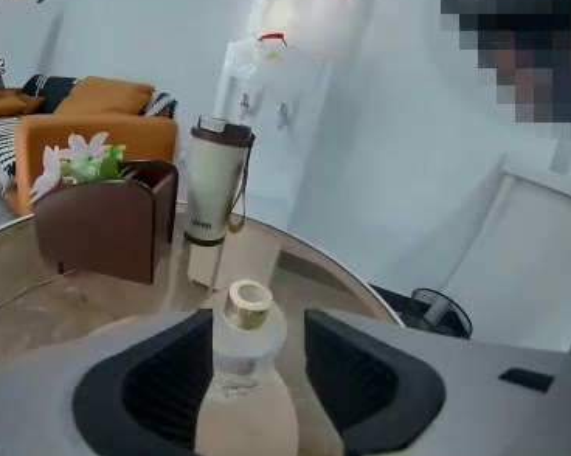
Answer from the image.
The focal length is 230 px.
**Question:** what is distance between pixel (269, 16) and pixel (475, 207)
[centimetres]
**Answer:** I get 101.8cm.

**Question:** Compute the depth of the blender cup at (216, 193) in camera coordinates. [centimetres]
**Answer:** That's 31.4cm.

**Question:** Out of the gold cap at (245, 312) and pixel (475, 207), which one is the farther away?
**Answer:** Pixel (475, 207), I'd say.

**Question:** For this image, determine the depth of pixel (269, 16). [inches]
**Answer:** About 20.0in from the camera.

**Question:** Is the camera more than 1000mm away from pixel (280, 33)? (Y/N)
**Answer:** N.

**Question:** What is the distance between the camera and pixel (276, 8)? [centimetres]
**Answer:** Its depth is about 48.8cm.

